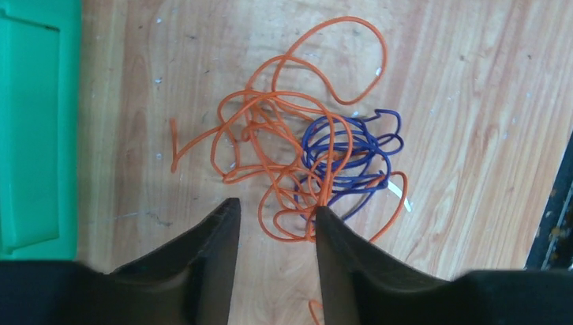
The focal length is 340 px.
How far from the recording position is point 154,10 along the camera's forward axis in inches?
6.62

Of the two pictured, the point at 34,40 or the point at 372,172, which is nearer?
the point at 34,40

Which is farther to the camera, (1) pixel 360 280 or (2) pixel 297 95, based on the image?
(2) pixel 297 95

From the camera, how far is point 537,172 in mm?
224

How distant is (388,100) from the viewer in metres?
0.197

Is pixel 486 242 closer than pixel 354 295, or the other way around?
pixel 354 295

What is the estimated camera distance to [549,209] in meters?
0.247

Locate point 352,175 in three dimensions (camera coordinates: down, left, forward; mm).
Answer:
(8, -39, 203)

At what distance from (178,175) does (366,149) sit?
107 millimetres

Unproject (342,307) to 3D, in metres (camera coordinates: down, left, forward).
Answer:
(0.034, -0.013, 0.079)

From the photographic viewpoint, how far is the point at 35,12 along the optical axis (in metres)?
0.124

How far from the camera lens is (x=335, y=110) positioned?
19.4 centimetres

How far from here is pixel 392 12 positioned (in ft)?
0.613

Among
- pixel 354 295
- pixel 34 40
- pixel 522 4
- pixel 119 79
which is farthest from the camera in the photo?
pixel 522 4

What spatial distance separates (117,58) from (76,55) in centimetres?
2.9

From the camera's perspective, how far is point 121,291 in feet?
0.140

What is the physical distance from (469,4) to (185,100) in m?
0.166

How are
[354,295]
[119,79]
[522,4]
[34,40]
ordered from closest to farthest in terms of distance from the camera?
[354,295] → [34,40] → [119,79] → [522,4]

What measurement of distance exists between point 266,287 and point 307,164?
0.082 meters

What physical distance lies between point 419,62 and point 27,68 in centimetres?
18.9

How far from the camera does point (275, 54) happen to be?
18.2 centimetres

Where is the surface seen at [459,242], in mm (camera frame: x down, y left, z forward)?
(53, -115, 226)

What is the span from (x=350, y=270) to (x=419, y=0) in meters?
0.168
